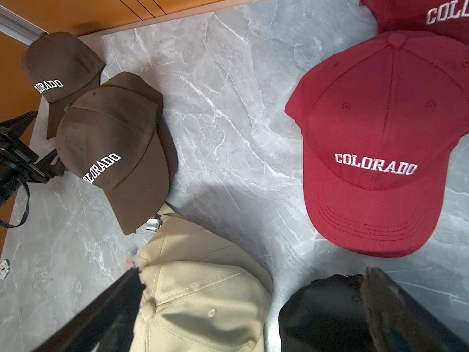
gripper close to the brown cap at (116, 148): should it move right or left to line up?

left

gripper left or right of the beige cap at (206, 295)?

right

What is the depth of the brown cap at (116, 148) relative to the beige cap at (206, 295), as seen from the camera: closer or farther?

farther

